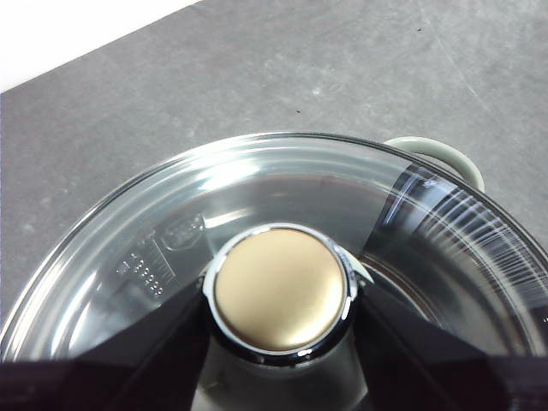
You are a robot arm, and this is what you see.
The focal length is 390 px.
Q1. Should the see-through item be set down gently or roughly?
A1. gently

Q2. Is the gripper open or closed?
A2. open, fingers apart

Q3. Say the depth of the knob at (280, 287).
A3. 102 mm.

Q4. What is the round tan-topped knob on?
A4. a clear glass lid

